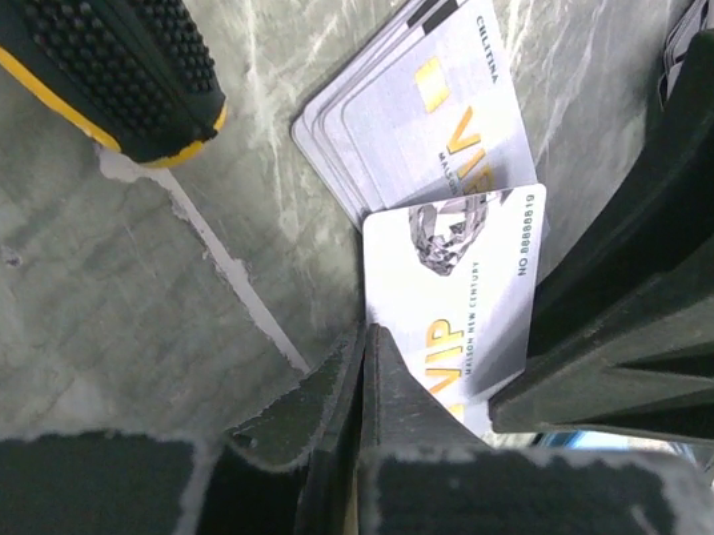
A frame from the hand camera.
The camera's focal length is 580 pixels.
What's the distance to the spot at [235, 48] from the camera position in cm? Tell me briefly. Answer: The scene depth at the spot at [235, 48] is 11.1 centimetres.
From the camera's point of view, how much farther is the spot at [570, 274] than the spot at [36, 200] in cm? Answer in a sentence. Answer: Depth-wise, the spot at [570, 274] exceeds the spot at [36, 200] by 7.2 centimetres.
How far is the spot at [63, 308] from where the picture was taken in cm? Answer in a sentence. Answer: The distance from the camera to the spot at [63, 308] is 10.4 centimetres.
What is the depth value of the spot at [311, 531] in cm? Answer in a sentence. Answer: The camera sees the spot at [311, 531] at a depth of 5.3 centimetres.
What is the depth value of the spot at [321, 220] in cm? Answer in a sentence. Answer: The distance from the camera to the spot at [321, 220] is 13.6 centimetres.
Next, the distance between the spot at [321, 220] and the spot at [570, 274]. Give it in cm. Answer in a sentence. Answer: The 3D distance between the spot at [321, 220] and the spot at [570, 274] comes to 8.0 centimetres.
